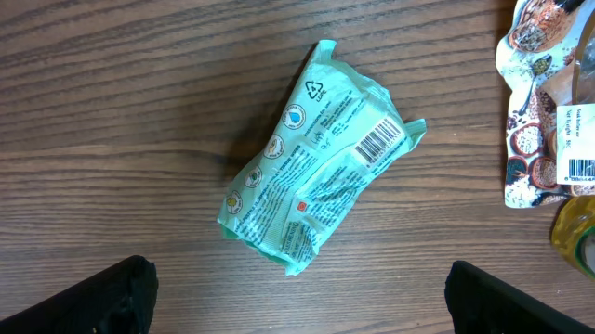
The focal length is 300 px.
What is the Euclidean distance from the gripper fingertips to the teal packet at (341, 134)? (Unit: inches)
About 3.4 inches.

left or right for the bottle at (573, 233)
Right.

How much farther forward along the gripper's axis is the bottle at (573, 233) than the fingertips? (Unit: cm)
About 9.5 centimetres.

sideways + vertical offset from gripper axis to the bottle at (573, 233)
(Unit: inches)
7.5 inches right / 2.3 inches down.

